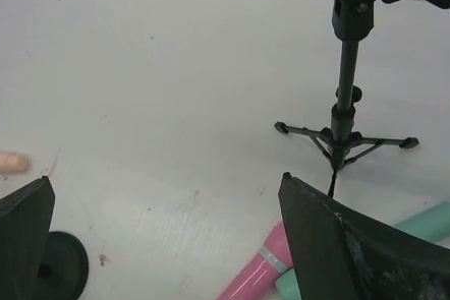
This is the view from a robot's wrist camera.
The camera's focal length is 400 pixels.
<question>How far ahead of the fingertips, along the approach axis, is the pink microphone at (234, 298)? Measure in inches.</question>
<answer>2.4 in along the approach axis.</answer>
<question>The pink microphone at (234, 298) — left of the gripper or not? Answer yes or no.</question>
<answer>No</answer>
